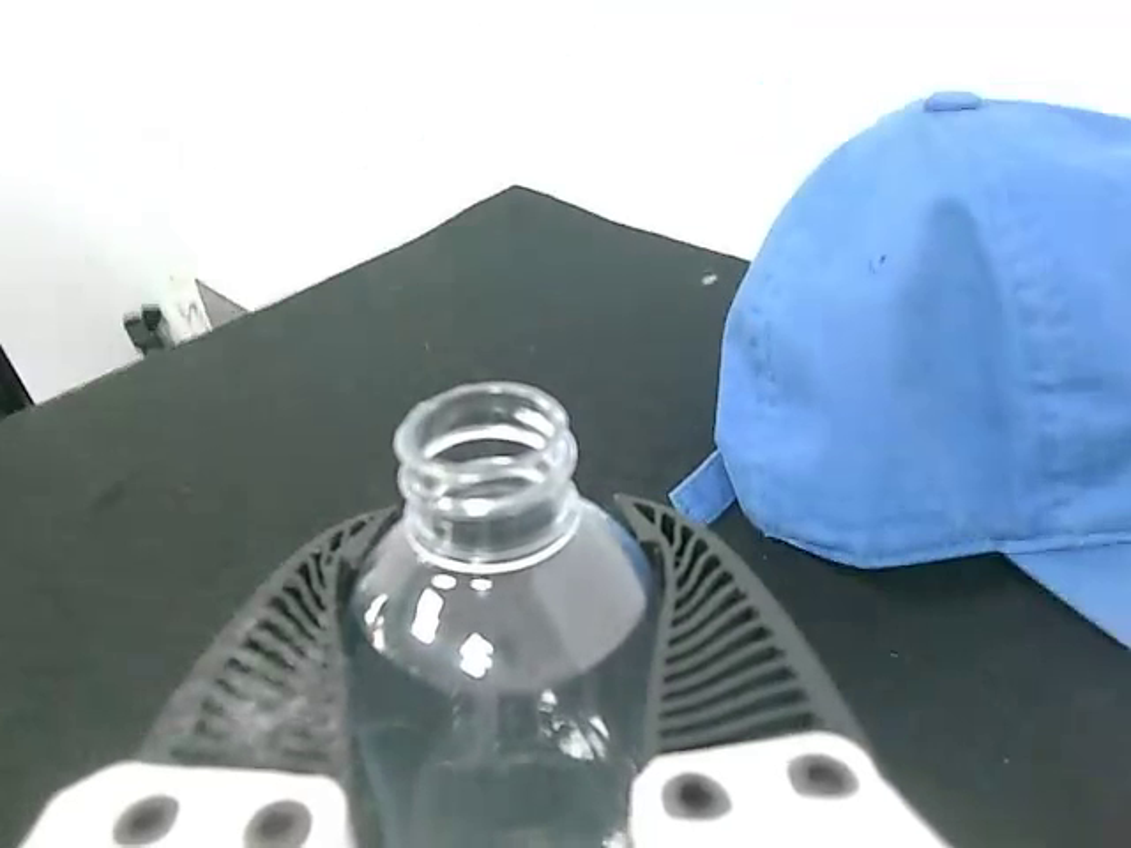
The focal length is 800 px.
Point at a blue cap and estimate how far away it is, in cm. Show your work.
Position in the image: (937, 338)
Edge pixels: (903, 564), (1038, 103)
Size in pixels = √((1038 - 903)² + (564 - 103)²) = 480 px
True size ≈ 13.1 cm
Depth = focal length · true size / size in pixels = 800 · 13.1 / 480 = 21.8 cm
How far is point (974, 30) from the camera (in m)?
0.304
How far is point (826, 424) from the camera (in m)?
0.225
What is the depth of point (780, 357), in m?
0.238
